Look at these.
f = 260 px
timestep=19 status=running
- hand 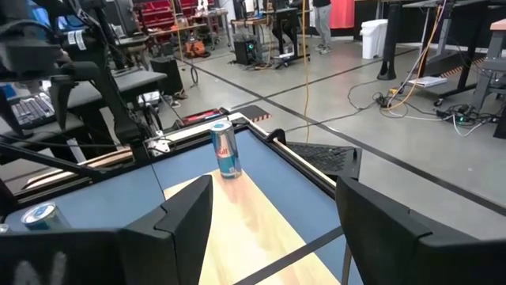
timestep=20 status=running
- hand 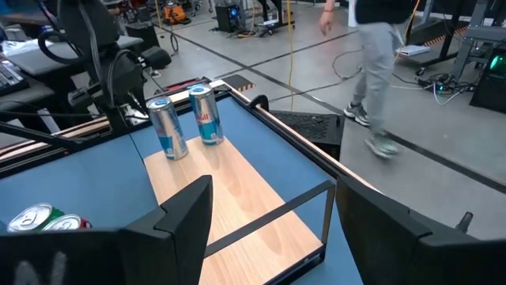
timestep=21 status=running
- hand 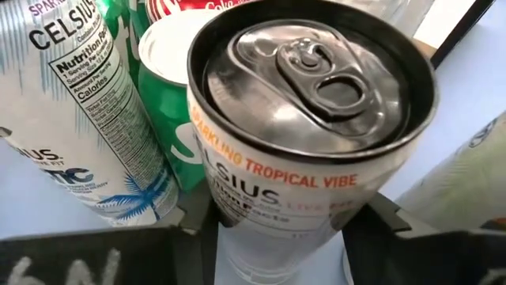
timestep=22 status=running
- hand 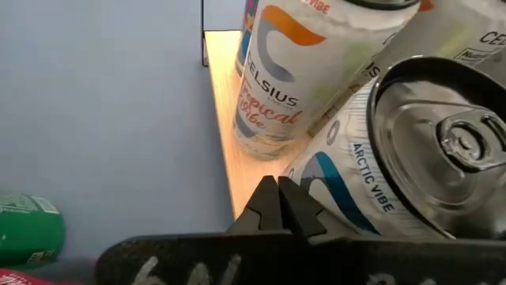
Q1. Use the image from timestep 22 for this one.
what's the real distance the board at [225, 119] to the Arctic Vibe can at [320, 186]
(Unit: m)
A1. The distance is about 0.15m.

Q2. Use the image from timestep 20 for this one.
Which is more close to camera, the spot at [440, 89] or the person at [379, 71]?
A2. The person at [379, 71] is nearer.

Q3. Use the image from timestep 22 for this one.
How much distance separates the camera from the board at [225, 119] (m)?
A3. Roughly 0.22m from the viewpoint.

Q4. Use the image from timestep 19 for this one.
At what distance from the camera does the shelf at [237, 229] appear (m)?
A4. The shelf at [237, 229] sits about 0.49m away.

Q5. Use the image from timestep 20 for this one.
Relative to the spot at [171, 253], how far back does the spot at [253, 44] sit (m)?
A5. By about 4.38m.

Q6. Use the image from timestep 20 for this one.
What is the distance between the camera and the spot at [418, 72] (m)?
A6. Approximately 2.80m.

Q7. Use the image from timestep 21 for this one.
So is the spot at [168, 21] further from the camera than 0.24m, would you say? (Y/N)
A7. N.

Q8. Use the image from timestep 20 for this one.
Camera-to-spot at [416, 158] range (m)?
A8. 1.78m, roughly.

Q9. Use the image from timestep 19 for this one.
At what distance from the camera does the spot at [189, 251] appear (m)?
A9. The camera is 0.07m from the spot at [189, 251].

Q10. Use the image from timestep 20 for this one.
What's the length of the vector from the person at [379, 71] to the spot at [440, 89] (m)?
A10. Estimated: 1.35m.

